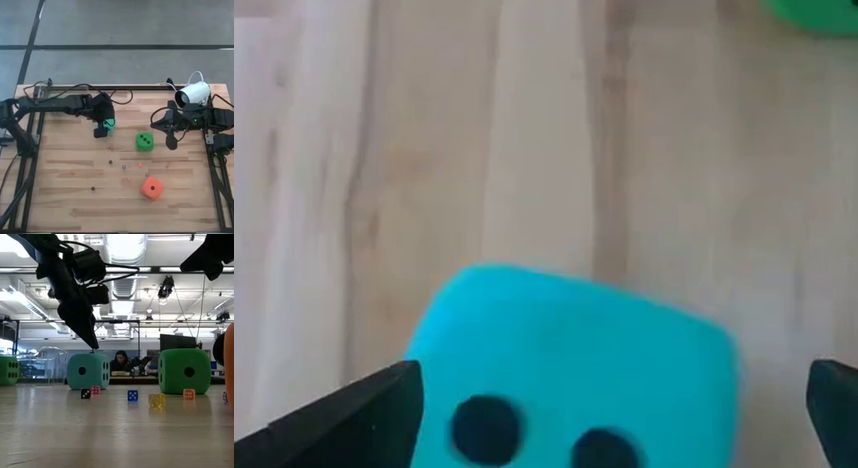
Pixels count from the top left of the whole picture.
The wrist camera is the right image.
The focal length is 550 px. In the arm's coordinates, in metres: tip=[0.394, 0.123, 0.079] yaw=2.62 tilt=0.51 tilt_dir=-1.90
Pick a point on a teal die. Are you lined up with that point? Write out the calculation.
Teal die: pixel (574, 431)
Where the gripper would land: (621, 378)
Gap right in the picture ≈ -0.011 m
Gap up in the picture ≈ -0.012 m
Picture right, in the arm's axes = (cos(yaw), sin(yaw)) = (cos(2.62), sin(2.62)) = (-0.867, 0.498)
Picture up, in the arm's axes = (-sin(yaw), cos(yaw)) = (-0.498, -0.867)
Move = gap right * picture right + gap up * picture up = -0.011 * (-0.867, 0.498) + (-0.012) * (-0.498, -0.867) = (0.016, 0.005) m
New position = tip + move = (0.394, 0.123) + (0.016, 0.005) = (0.410, 0.128) m
Length of the move = sqrt(0.016^2 + 0.005^2) = 0.017 m
Lined up (within 0.02 m)? 0.017 < 0.02, so yes
